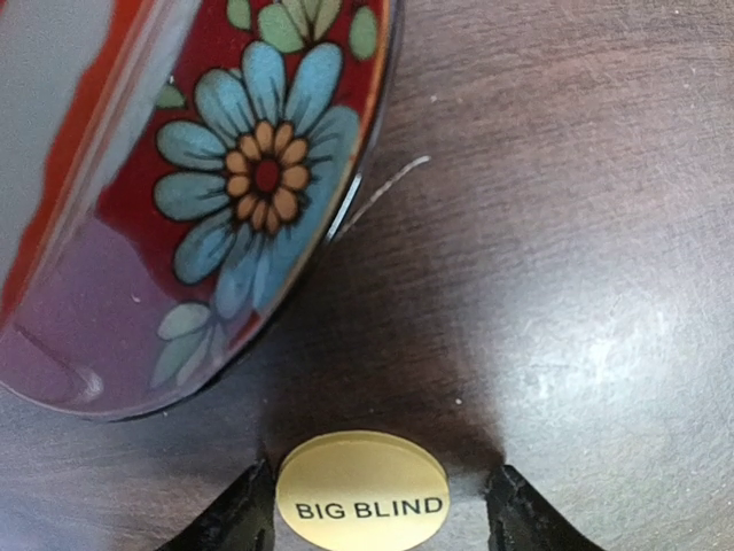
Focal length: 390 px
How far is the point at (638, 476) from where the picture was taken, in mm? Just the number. 95
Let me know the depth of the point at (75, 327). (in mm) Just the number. 68
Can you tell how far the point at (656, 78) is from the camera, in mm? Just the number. 65
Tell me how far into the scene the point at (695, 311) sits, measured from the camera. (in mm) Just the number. 80
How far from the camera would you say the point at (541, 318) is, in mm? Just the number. 81
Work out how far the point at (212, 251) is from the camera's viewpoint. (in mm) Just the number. 66
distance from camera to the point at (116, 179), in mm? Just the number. 65
